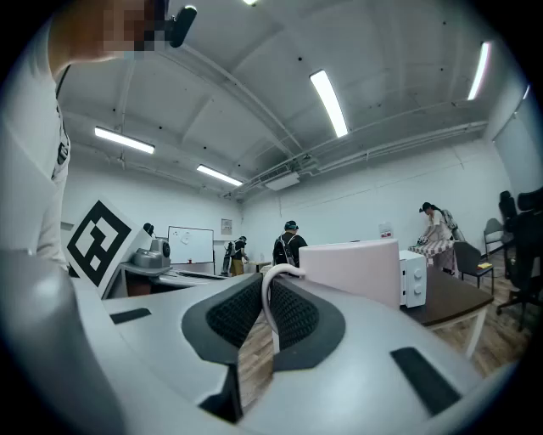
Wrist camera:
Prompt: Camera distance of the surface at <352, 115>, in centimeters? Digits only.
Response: 215.8

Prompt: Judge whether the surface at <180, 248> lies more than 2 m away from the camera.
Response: yep

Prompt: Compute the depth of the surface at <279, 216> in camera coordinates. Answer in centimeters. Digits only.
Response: 387.6

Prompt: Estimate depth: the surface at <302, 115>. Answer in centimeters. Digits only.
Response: 218.2

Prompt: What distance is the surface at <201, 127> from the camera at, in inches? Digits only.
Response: 83.1

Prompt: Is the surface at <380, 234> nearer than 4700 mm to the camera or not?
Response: yep

